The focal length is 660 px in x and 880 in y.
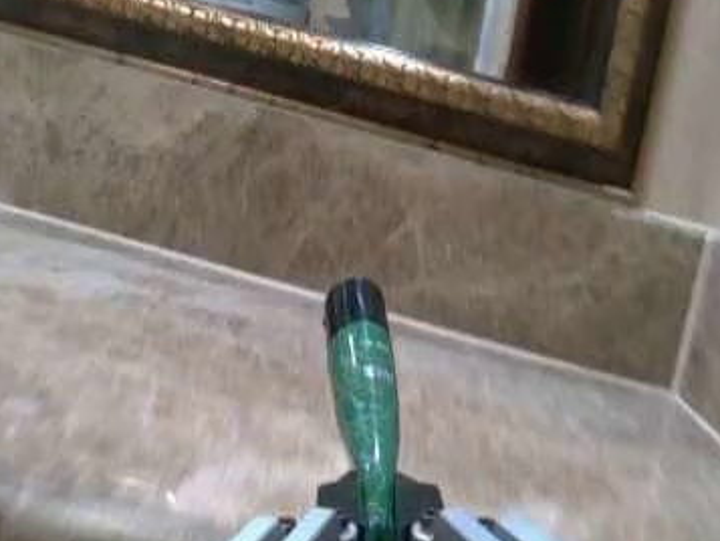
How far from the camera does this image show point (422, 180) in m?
0.605

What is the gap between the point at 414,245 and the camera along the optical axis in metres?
0.610

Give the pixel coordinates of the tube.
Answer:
(362, 396)

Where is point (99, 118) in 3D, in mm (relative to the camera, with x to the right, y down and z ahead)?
(-245, -107, 612)

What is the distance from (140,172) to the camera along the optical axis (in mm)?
615

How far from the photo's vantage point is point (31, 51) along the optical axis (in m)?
0.609

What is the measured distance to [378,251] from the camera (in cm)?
61.3

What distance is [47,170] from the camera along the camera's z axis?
0.618m

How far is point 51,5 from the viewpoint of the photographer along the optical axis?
601 mm

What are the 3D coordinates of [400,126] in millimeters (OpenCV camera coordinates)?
(36, -99, 609)

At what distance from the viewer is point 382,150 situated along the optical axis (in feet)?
1.981
